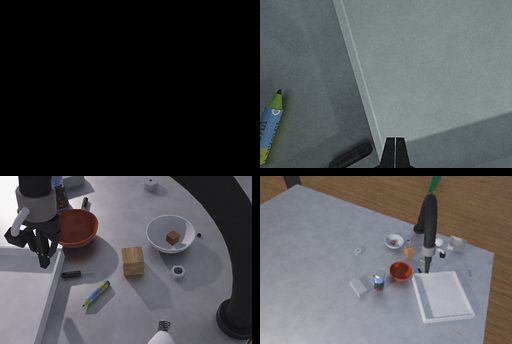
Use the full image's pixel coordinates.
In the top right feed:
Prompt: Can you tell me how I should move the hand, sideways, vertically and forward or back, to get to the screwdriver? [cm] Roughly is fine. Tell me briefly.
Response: Roughly 5 centimeters left, 3 centimeters down and 3 centimeters forward.

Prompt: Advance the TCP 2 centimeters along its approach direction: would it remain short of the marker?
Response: yes

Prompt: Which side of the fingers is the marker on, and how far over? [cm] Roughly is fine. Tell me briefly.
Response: 12 centimeters left, more or less.

